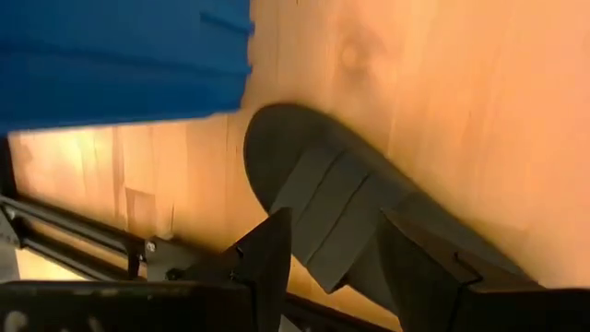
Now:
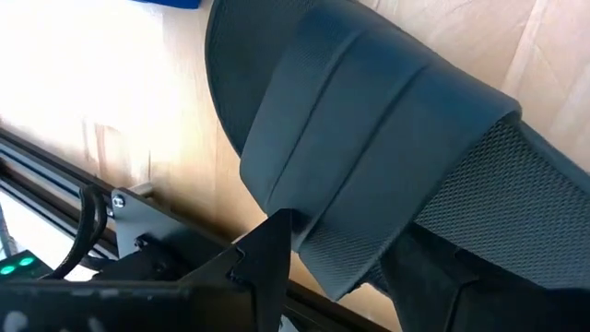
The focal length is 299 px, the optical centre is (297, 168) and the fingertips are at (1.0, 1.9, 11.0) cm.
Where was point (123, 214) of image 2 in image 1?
[154, 257]
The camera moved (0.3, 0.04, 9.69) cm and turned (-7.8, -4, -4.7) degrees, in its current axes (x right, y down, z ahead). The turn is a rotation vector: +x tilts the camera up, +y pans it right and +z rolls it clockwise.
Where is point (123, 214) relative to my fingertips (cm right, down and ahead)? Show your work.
In image 1: (154, 257)
Lens distortion: small
Corrected for the turn = (154, 257) rotated by (7.8, 4, 4.7) degrees = (178, 202)
Disparity in x = 178 - 123 = 55 px
Pixels from centre = 178 - 297 = -119 px
Depth = (focal length * move right - pixels from centre * move ahead) / disparity = (299 * 0.3 - (-119) * 9.69) / 55 = (89.7 - (-1153.11)) / 55 = 1242.81 / 55 = 22.6 cm
Right of the camera = (x - centre x) * depth / focal length = (123 - 297) * 22.6 / 299 = -13.2 cm
Down from the camera = (y - centre y) * depth / focal length = (214 - 168) * 22.6 / 299 = 3.5 cm
Offset = (right, down, depth) - fingertips = (-13.2, 3.5, 22.6) - (1.0, 1.9, 11.0) = (-14.2, 1.6, 11.6) cm
Would closing now pinch that exact spot? no
